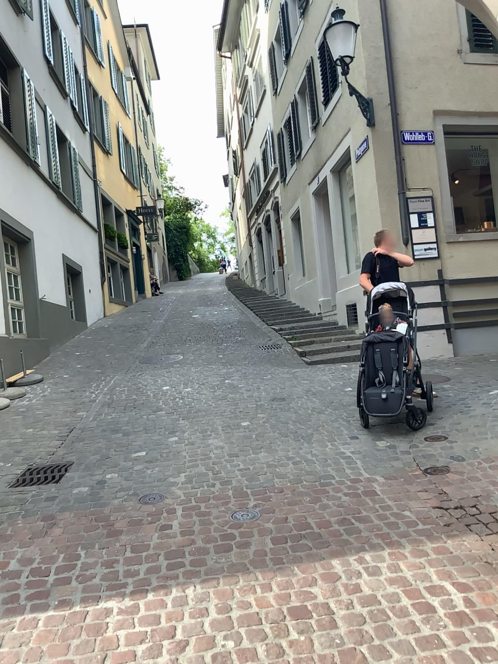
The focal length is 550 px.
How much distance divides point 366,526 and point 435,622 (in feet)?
2.87

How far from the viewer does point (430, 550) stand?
2793 millimetres

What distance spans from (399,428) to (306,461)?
104 cm

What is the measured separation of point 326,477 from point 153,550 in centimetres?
139

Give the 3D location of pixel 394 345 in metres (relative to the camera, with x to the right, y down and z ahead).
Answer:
(1.30, 0.18, 4.92)

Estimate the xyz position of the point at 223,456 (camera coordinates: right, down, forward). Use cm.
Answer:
(-19, 103, 432)

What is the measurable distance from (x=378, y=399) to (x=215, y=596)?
8.63 feet

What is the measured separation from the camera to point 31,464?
456 cm

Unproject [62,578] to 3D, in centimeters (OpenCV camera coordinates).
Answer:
(-91, 124, 271)

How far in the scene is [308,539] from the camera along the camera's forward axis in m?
2.96

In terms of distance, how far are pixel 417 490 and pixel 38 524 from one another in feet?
7.74

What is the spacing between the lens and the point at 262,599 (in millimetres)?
2451

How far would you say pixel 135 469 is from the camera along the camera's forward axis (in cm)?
421

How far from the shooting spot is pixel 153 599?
2.50 meters

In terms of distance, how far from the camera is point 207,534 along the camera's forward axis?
308 centimetres

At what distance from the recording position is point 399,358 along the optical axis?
195 inches

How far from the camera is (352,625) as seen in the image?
2.23m
